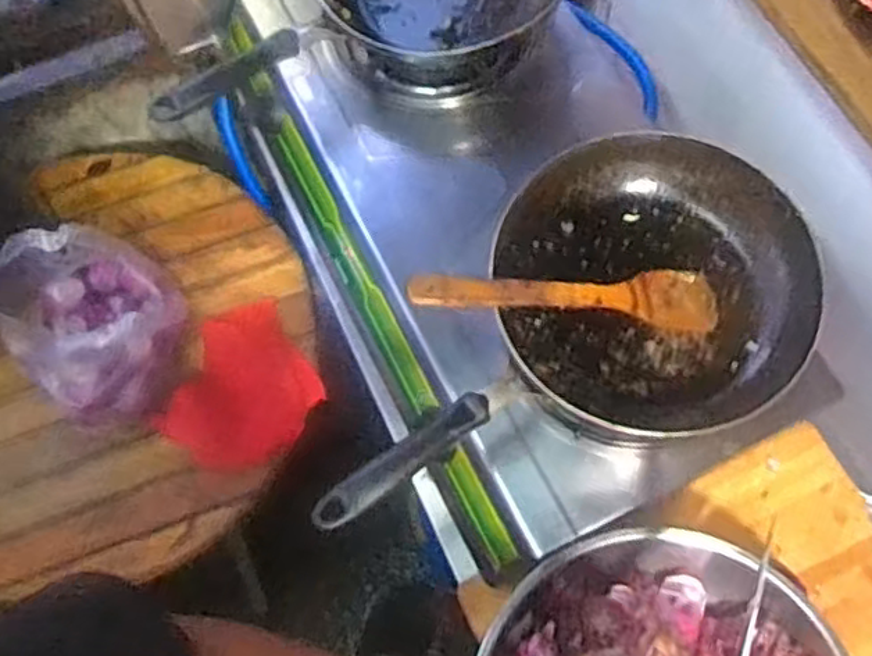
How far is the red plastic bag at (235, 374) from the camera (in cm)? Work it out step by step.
Edges: (274, 302), (179, 444)
Actual span ≈ 20.3 cm
Apparent span = √((274 − 179)² + (444 − 302)²) = 171 px
Focal length ≈ 830 px
Distance = focal length × actual span ÷ apparent span = 830 × 20.3 ÷ 171 = 98.5 cm
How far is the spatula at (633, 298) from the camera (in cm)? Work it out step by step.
Edges: (411, 278), (719, 310)
Actual span ≈ 26.6 cm
Apparent span = √((719 − 411)² + (310 − 278)²) = 310 px
Distance = focal length × actual span ÷ apparent span = 830 × 26.6 ÷ 310 = 71.2 cm
